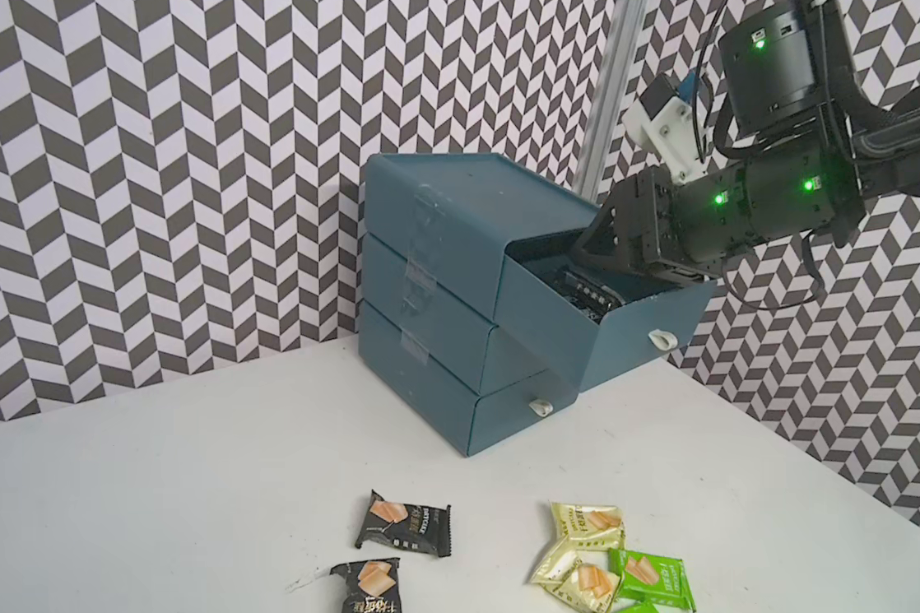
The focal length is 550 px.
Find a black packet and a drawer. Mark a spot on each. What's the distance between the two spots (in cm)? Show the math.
Black packet: pixel (412, 526), depth ~ 48.9 cm
Drawer: pixel (466, 344), depth ~ 52.4 cm
Difference across the image ~ 15.9 cm
Depth difference = 52.4 - 48.9 = 3.5 cm
Straight-line distance = sqrt(difference across the image**2 + depth difference**2) = sqrt(15.9**2 + 3.5**2) = 16.3 cm
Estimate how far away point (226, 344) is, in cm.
61.1
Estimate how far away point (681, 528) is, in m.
0.572
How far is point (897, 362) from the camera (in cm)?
69.9
